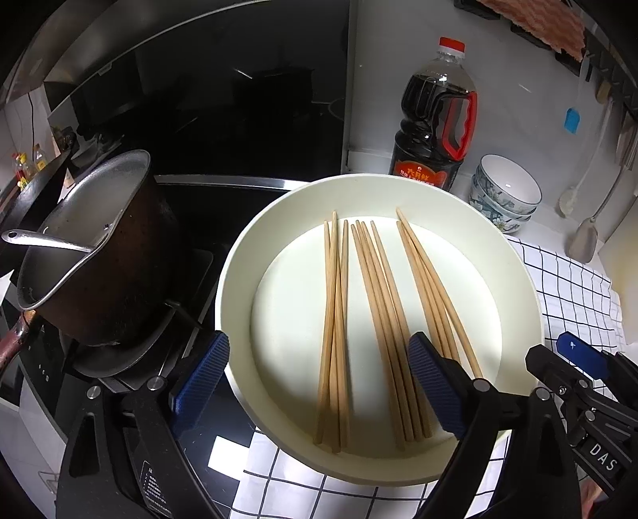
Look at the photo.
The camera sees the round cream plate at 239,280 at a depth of 0.205 meters.
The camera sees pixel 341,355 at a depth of 0.198 meters.
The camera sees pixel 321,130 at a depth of 0.297 meters.
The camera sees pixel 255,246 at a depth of 0.224 meters.
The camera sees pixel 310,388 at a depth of 0.184 meters.
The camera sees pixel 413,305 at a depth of 0.229 meters.
